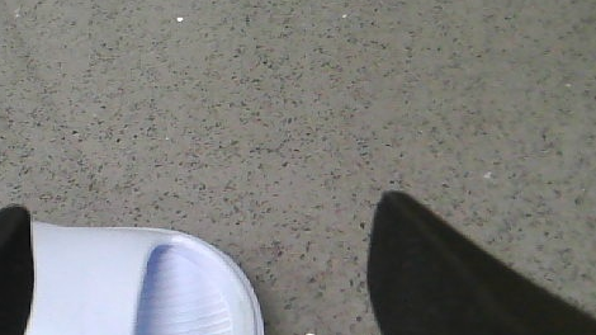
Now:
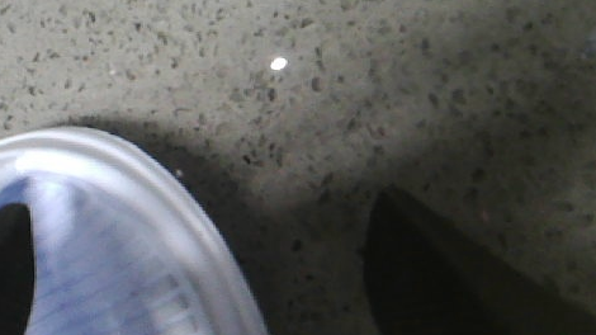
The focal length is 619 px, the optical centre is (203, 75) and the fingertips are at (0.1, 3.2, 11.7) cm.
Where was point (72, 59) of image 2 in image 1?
[185, 201]
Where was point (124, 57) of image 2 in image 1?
[213, 211]
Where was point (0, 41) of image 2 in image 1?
[149, 178]
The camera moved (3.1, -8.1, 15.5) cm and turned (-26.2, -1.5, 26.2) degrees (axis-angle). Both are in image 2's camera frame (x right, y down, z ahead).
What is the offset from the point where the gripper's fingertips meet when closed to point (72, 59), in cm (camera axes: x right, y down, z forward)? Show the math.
Match in image 1: (185, 201)
Lens distortion: small
Corrected for the turn = (185, 201) rotated by (26.2, 1.5, -26.2) degrees = (194, -86)
Parallax in y = -86 - 59 = -145 px
Pixels from centre = -86 - 75 = -161 px
Depth = (focal length * move down - pixels from centre * move ahead) / parallax = (619 * (-8.1) - (-161) * 15.5) / (-145) = (-5013.9 - (-2495.5)) / (-145) = -2518.4 / (-145) = 17.4 cm
Right of the camera = (x - centre x) * depth / focal length = (72 - 203) * 17.4 / 619 = -3.7 cm
Down from the camera = (y - centre y) * depth / focal length = (59 - 75) * 17.4 / 619 = -0.4 cm
From the fingertips = (right, down, depth) - fingertips = (-3.7, -0.4, 17.4) - (0.1, 3.2, 11.7) = (-3.8, -3.6, 5.7) cm
Between the fingers? no
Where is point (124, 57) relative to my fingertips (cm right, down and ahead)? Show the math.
Match in image 1: (213, 211)
Lens distortion: small
Corrected for the turn = (213, 211) rotated by (26.2, 1.5, -26.2) degrees = (224, -90)
Parallax in y = -90 - 57 = -147 px
Pixels from centre = -90 - 75 = -165 px
Depth = (focal length * move down - pixels from centre * move ahead) / parallax = (619 * (-8.1) - (-165) * 15.5) / (-147) = (-5013.9 - (-2557.5)) / (-147) = -2456.4 / (-147) = 16.7 cm
Right of the camera = (x - centre x) * depth / focal length = (124 - 203) * 16.7 / 619 = -2.1 cm
Down from the camera = (y - centre y) * depth / focal length = (57 - 75) * 16.7 / 619 = -0.5 cm
From the fingertips = (right, down, depth) - fingertips = (-2.1, -0.5, 16.7) - (0.1, 3.2, 11.7) = (-2.2, -3.7, 5.0) cm
Between the fingers? no
